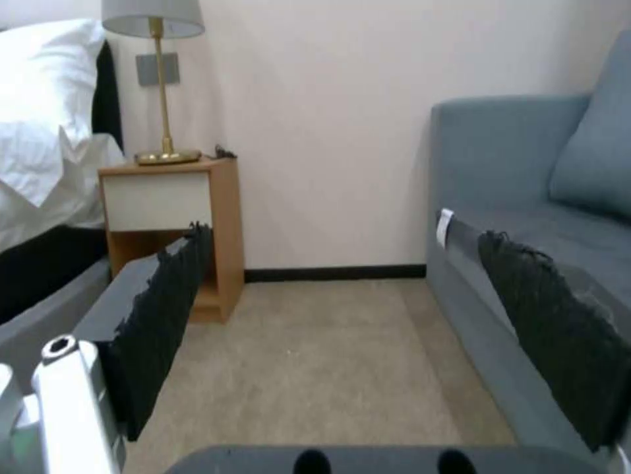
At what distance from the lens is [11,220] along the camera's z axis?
0.80 m

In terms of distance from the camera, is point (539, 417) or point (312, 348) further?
point (312, 348)

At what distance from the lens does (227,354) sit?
1.01m

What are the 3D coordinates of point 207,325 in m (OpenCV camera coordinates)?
(-0.392, 0.240, 1.163)

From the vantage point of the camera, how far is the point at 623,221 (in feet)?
2.76

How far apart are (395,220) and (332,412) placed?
77.1 centimetres

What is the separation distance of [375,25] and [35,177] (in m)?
1.18

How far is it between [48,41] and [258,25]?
0.75m

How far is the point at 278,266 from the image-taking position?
1.45 m

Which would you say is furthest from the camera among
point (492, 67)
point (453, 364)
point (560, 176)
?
point (492, 67)

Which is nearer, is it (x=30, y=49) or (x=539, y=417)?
(x=539, y=417)

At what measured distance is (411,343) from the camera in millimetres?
1018

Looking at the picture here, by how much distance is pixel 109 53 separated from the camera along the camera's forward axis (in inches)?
51.38

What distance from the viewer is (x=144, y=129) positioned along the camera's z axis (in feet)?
4.48

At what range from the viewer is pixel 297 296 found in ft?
4.35

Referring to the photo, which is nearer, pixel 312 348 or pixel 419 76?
pixel 312 348

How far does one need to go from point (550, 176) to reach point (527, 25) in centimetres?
46.6

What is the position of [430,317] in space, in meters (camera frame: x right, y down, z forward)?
(0.412, 0.216, 1.141)

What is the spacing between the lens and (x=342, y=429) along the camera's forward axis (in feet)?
2.44

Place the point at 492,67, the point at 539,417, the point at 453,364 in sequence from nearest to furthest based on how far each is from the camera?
the point at 539,417 < the point at 453,364 < the point at 492,67

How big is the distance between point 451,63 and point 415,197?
0.42 m

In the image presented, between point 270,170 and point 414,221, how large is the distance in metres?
0.65

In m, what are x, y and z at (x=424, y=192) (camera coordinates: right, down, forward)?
(0.464, -0.142, 1.366)
